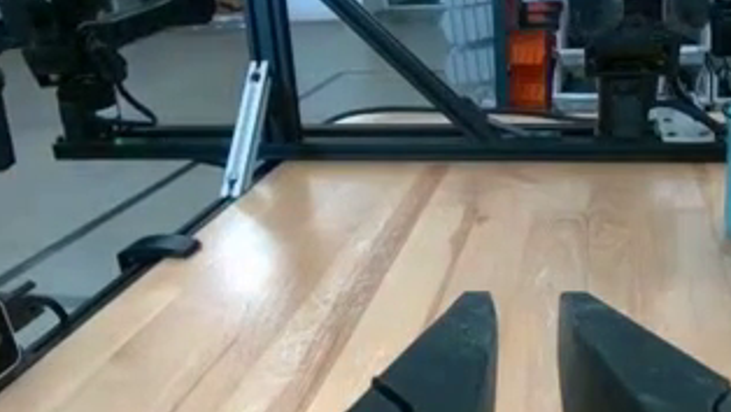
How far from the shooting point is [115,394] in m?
0.434

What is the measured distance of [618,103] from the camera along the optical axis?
714mm

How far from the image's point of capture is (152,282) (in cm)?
56.5

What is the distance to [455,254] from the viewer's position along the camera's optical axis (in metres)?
0.558

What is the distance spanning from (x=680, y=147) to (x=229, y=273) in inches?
17.23

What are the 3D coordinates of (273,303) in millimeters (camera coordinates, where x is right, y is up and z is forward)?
(-60, -65, 514)

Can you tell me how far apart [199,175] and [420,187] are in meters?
0.293

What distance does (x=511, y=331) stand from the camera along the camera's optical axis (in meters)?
0.449

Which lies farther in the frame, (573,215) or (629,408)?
(573,215)

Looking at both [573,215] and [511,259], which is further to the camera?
[573,215]

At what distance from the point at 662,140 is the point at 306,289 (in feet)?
1.292

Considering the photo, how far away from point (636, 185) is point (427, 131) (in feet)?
0.789

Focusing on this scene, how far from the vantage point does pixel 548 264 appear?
0.525 metres

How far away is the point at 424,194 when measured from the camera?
67.8 centimetres

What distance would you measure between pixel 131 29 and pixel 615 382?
825 mm

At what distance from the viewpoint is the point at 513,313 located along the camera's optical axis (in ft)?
1.538

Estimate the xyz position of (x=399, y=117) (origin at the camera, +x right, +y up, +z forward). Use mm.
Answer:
(42, 103, 876)

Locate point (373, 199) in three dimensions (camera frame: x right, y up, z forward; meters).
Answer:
(0.009, 0.007, 0.684)

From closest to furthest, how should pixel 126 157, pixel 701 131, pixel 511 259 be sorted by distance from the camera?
pixel 511 259
pixel 701 131
pixel 126 157

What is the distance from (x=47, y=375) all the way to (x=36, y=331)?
0.081 m

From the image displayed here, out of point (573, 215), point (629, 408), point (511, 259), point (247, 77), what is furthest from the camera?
point (247, 77)

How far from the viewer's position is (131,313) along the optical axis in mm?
525

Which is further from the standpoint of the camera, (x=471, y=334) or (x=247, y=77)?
(x=247, y=77)
